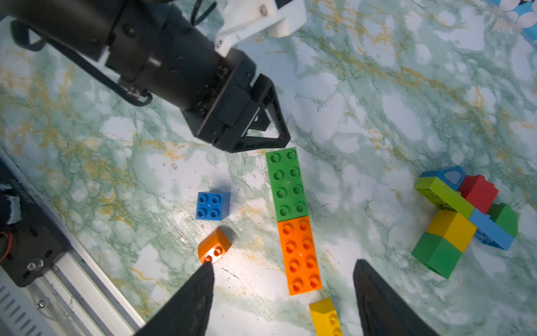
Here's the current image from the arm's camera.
[request] Does going left move the gripper toward the rounded orange brick at x=215, y=246? (Y/N)
[reply] Y
[request] Vertically in the image, from the rounded orange brick at x=215, y=246 to the yellow brick at x=324, y=317: up or down?
[reply] down
[request] Assuming the yellow brick at x=324, y=317 does not move, does the gripper need to slide leftward to line up with it? (Y/N)
[reply] N
[request] Imagine someone sliding the yellow brick at x=324, y=317 over to the blue square brick at x=212, y=206. Right or left, in the image?
[reply] left
[request] quick one: in the image, would the yellow brick at x=324, y=317 go down or up to get to the blue square brick at x=212, y=206?
[reply] up
[request] Judging by the camera view, is the green brick at x=286, y=183 farther away than 7 centimetres from the gripper's fingertips, straight-line? (Y/N)
[reply] Y
[request] Quick check: if the gripper pushes 30 centimetres straight ahead, do the fingertips stop short of the blue square brick at x=212, y=206? (Y/N)
[reply] N
